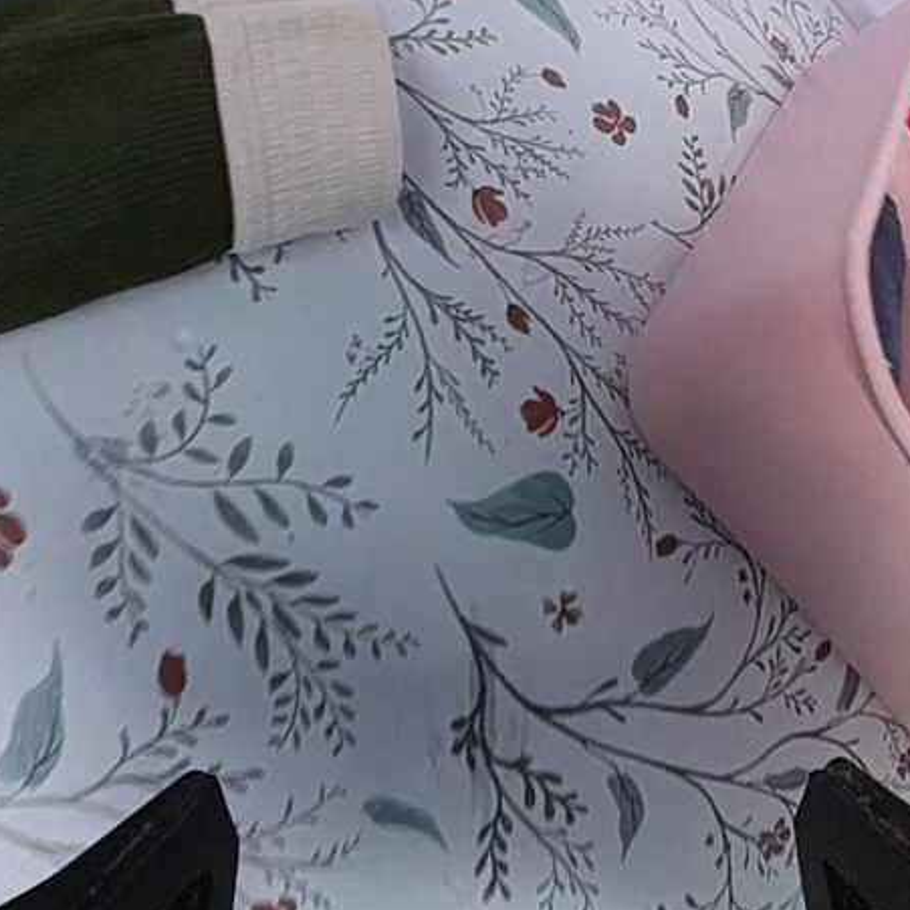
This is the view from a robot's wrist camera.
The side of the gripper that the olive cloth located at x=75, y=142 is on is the left.
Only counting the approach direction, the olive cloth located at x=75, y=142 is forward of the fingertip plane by 56 mm.
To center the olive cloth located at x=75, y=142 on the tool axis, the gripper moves 83 mm left and 98 mm up.
